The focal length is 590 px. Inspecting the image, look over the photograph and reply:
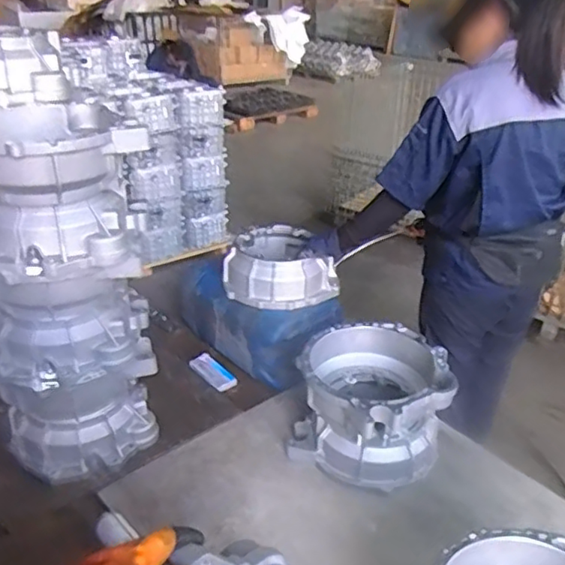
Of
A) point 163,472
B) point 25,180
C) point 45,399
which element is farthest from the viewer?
point 163,472

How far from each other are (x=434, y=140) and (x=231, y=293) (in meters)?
0.673

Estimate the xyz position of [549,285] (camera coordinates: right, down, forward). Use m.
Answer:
(1.118, 0.014, 2.470)

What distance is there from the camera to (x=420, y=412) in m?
1.268

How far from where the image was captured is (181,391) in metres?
1.627

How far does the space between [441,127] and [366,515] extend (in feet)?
2.955

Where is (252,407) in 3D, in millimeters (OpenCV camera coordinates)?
(-80, 334, 1572)

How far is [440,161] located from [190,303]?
2.761 feet

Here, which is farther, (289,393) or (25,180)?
(289,393)

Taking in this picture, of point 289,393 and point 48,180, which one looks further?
point 289,393

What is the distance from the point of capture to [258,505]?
1.273 m

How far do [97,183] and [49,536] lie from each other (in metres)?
0.759

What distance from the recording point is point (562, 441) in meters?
1.973

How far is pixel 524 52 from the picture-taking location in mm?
1251

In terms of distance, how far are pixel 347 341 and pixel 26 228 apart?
2.497 ft

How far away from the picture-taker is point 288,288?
5.215 ft

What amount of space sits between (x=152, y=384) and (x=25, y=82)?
798 millimetres

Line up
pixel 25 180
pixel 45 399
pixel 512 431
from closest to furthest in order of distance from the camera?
1. pixel 25 180
2. pixel 45 399
3. pixel 512 431

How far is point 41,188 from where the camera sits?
3.686ft

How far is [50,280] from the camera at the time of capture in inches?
46.84

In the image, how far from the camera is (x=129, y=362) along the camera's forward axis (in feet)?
4.319

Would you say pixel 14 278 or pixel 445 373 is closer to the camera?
pixel 14 278

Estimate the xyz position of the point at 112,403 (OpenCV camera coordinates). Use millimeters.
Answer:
(-398, 283, 1378)
